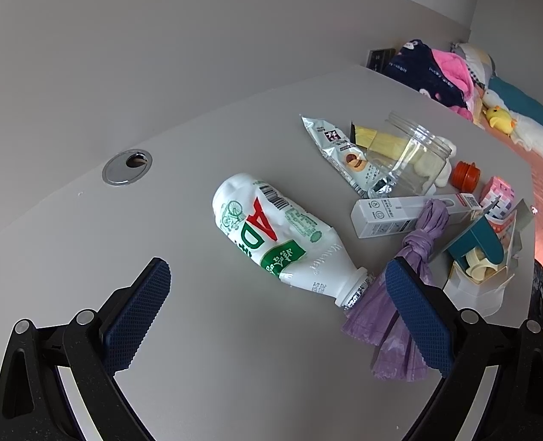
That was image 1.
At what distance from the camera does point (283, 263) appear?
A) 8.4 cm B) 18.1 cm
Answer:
B
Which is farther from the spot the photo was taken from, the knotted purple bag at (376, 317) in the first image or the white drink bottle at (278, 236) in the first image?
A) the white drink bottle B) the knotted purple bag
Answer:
A
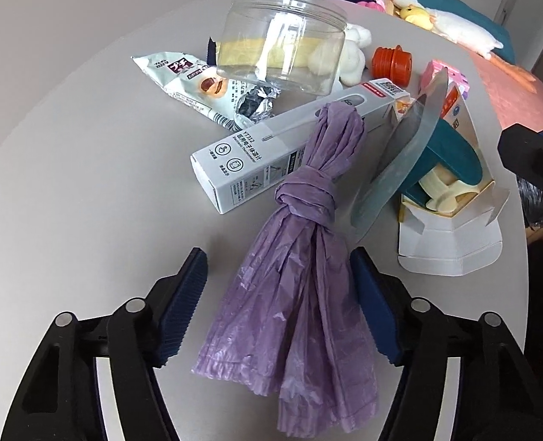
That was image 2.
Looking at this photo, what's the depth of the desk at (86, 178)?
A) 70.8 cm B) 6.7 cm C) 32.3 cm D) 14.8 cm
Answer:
D
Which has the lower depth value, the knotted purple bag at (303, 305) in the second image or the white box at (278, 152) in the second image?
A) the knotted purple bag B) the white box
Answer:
A
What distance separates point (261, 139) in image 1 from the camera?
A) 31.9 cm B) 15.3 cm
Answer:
A
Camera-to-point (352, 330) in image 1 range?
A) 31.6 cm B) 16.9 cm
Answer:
B
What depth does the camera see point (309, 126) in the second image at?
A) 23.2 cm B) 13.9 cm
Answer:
B
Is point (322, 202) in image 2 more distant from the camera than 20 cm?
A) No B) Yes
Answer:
A
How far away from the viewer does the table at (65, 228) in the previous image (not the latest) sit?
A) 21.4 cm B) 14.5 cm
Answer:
A
